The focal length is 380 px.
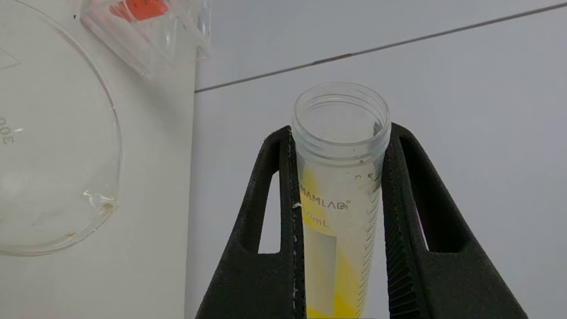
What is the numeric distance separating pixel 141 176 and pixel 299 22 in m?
0.266

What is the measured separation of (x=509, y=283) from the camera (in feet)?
0.981

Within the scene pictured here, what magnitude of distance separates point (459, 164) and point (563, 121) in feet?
0.333

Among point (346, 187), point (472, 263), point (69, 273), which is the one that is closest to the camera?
point (472, 263)

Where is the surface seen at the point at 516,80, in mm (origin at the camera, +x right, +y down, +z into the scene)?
(230, -78, 355)

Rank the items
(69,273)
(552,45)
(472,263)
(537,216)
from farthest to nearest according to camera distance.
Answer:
1. (552,45)
2. (537,216)
3. (69,273)
4. (472,263)

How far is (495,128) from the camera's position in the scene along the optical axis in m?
0.346

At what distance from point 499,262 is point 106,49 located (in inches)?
14.78

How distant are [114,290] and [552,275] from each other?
340mm

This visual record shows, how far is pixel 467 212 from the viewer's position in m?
0.328

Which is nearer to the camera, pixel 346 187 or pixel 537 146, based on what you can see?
pixel 346 187

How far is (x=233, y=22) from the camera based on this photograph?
497mm

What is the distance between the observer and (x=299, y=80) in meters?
0.433

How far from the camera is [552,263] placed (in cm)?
29.4

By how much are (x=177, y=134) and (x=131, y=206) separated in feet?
0.375

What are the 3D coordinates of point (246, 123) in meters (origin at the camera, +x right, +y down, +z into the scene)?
(-0.042, -0.042, 0.434)

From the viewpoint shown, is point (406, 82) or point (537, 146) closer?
point (537, 146)

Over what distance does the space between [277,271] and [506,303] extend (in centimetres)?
4.6

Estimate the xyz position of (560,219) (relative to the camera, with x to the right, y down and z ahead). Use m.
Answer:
(0.234, 0.051, 0.303)

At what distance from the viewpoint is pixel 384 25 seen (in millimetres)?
424

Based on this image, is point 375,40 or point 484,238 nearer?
point 484,238

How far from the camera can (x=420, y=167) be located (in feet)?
0.353

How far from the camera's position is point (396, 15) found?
424 millimetres
